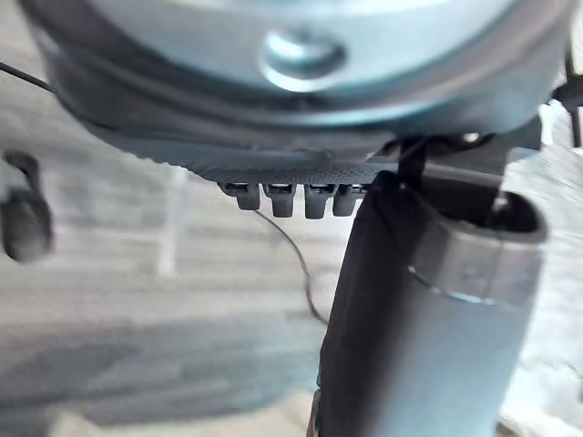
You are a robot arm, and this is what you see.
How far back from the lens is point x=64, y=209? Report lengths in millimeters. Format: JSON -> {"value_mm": 531}
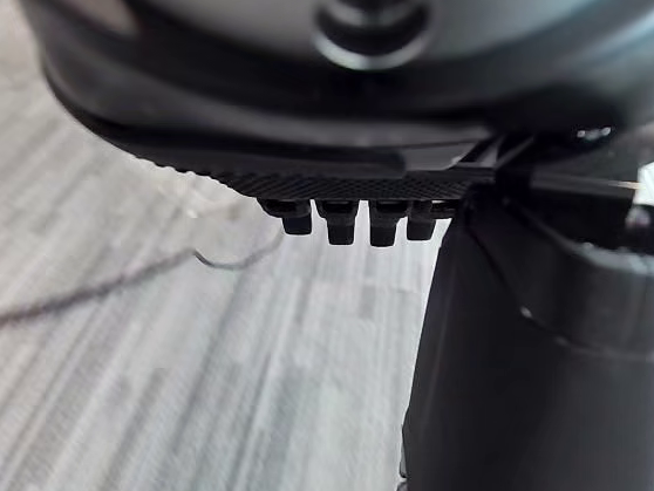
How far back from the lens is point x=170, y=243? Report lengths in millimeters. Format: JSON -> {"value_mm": 813}
